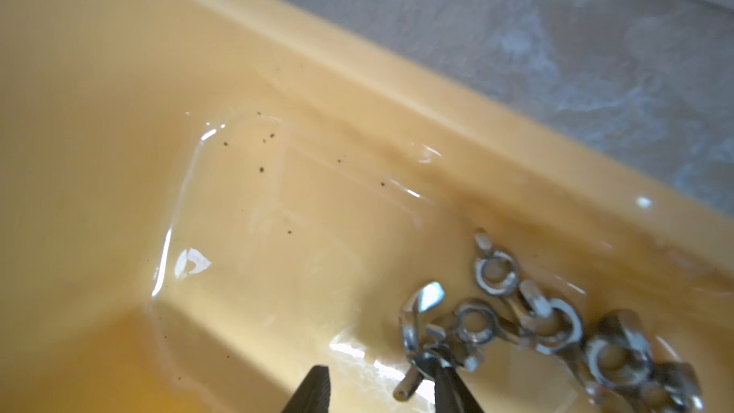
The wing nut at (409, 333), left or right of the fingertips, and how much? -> From here, 1.0 cm to the right.
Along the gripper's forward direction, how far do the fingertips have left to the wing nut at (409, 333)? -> I'd say 1.6 cm.
